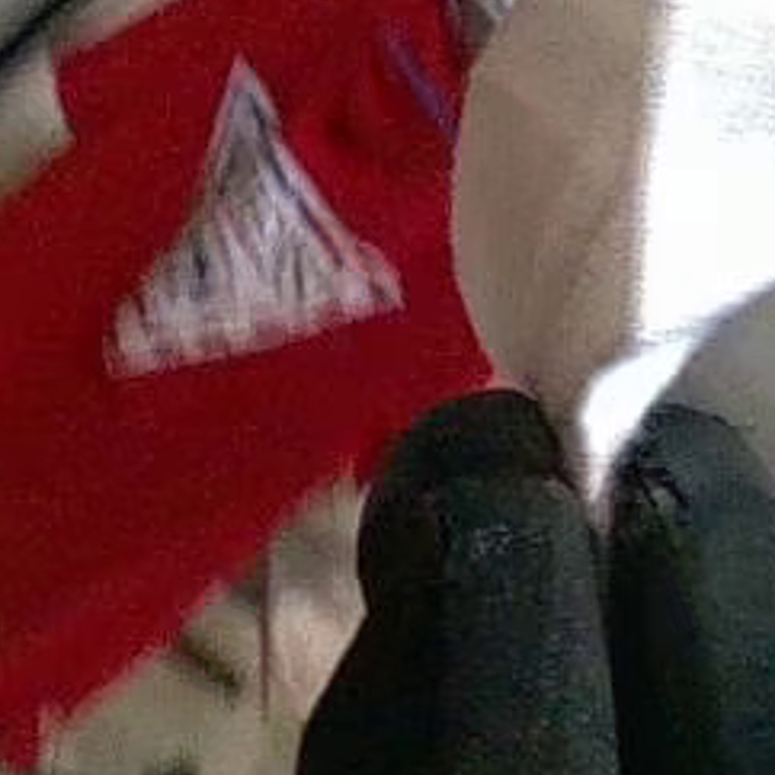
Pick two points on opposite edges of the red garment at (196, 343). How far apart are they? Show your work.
Actual span ≈ 28.7 cm
Edge pixels: (49, 168), (315, 484)
Span in pixels = sqrt((315 - 49)^2 + (484 - 168)^2) = 413 px
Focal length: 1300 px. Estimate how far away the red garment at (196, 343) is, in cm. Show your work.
Distance from the camera = focal length * actual span / span in pixels = 1300 * 28.7 / 413 = 90.3 cm
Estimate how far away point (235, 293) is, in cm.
84.4
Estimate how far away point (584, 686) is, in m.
0.061
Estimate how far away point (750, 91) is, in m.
0.086
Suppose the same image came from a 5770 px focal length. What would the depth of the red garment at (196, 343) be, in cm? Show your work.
Distance from the camera = focal length * actual span / span in pixels = 5770 * 28.7 / 413 = 401.0 cm
